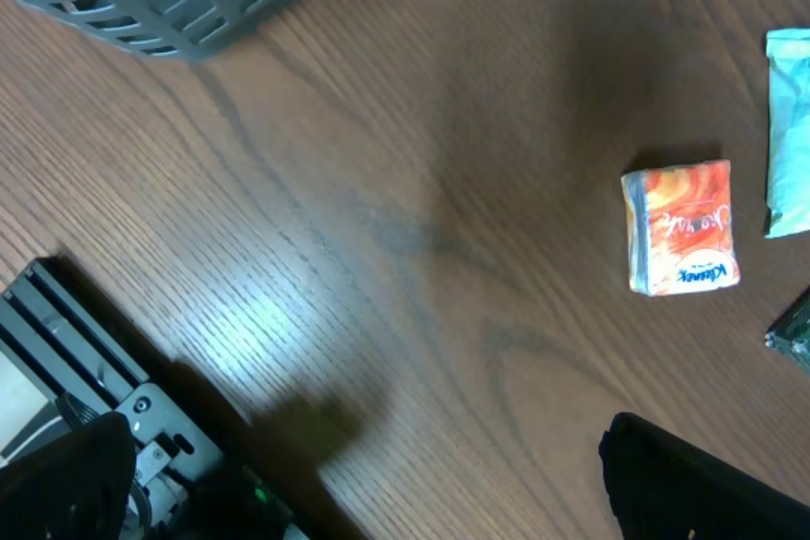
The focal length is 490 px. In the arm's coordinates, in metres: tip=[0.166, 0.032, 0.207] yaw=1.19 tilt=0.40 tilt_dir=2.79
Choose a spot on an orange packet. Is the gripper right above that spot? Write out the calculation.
Orange packet: at (678, 197)
Spot straight below the gripper: (366, 305)
Offset right in the image ≈ 0.173 m
Offset up in the image ≈ 0.068 m
Image right, in the arm's axes = (cos(yaw), sin(yaw)) = (cos(1.19), sin(1.19)) = (0.372, 0.928)
Image up, in the arm's axes = (-sin(yaw), cos(yaw)) = (-0.928, 0.372)
Move = offset right × image right + offset up × image up = 0.173 × (0.372, 0.928) + 0.068 × (-0.928, 0.372) = (0.001, 0.186) m
New position = tip + move = (0.166, 0.032) + (0.001, 0.186) = (0.167, 0.218) m
Length of the move = √(0.001² + 0.186²) = 0.186 m
Lined up (within 0.02 m)? 0.186 ≥ 0.02, so no
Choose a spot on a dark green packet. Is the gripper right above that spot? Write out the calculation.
Dark green packet: at (804, 330)
Spot straight below the gripper: (366, 305)
Offset right in the image ≈ 0.261 m
Offset up in the image ≈ -0.009 m
Image right, in the arm's axes = (cos(yaw), sin(yaw)) = (cos(1.19), sin(1.19)) = (0.372, 0.928)
Image up, in the arm's axes = (-sin(yaw), cos(yaw)) = (-0.928, 0.372)
Move = offset right × image right + offset up × image up = 0.261 × (0.372, 0.928) + (-0.009) × (-0.928, 0.372) = (0.105, 0.239) m
New position = tip + move = (0.166, 0.032) + (0.105, 0.239) = (0.271, 0.271) m
Length of the move = √(0.105² + 0.239²) = 0.261 m
Lined up (within 0.02 m)? 0.261 ≥ 0.02, so no
